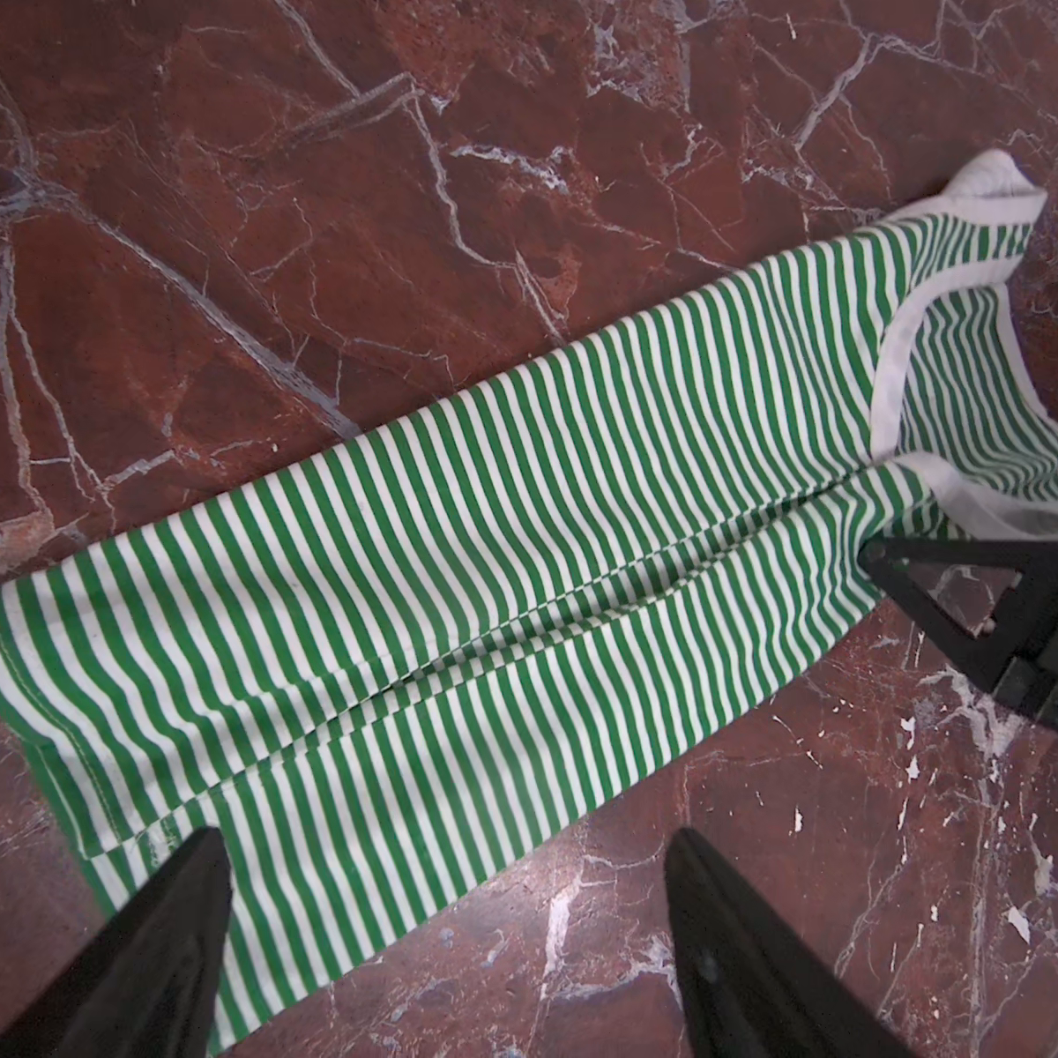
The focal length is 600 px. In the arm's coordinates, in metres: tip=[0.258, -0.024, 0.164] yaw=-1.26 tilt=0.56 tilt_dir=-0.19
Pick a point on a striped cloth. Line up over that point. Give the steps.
Striped cloth: at (372, 666)
Where the gripper would land: (341, 673)
Offset right in the image ≈ 0.011 m
Offset up in the image ≈ 0.002 m
Image right, in the arm's axes = (cos(yaw), sin(yaw)) = (cos(-1.26), sin(-1.26)) = (0.306, -0.952)
Image up, in the arm's axes = (-sin(yaw), cos(yaw)) = (0.952, 0.306)
Move = offset right * image right + offset up * image up = 0.011 * (0.306, -0.952) + 0.002 * (0.952, 0.306) = (0.005, -0.010) m
Goal = tip + move = (0.258, -0.024) + (0.005, -0.010) = (0.263, -0.034) m
Length of the move = sqrt(0.005^2 + (-0.010)^2) = 0.011 m
Lined up before moving (within 0.02 m)? 0.011 < 0.02, so yes
